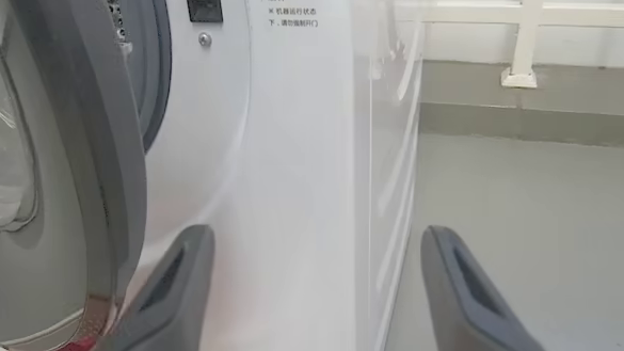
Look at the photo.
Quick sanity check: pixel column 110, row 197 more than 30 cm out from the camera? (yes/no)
No.
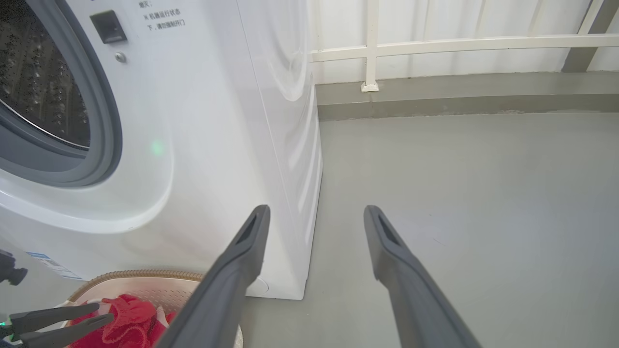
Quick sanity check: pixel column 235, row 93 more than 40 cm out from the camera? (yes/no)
No.
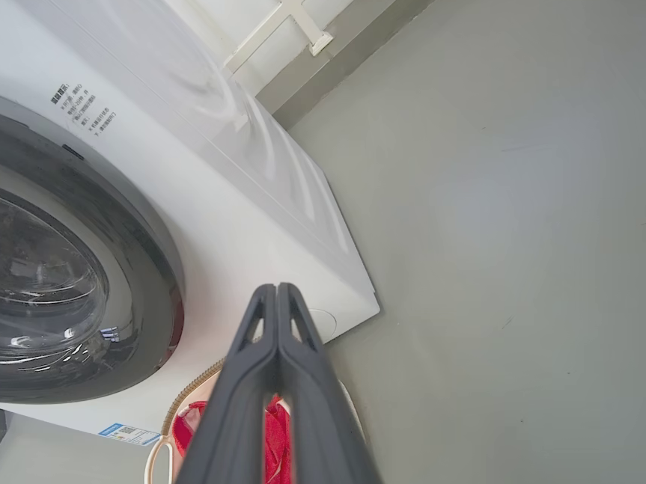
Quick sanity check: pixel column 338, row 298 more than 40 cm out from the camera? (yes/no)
Yes.
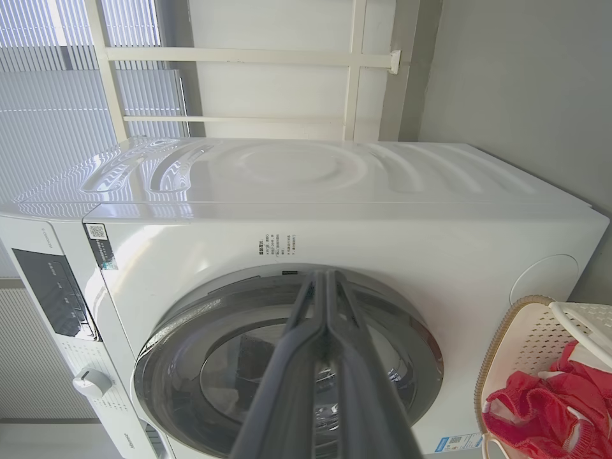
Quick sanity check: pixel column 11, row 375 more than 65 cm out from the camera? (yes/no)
Yes.
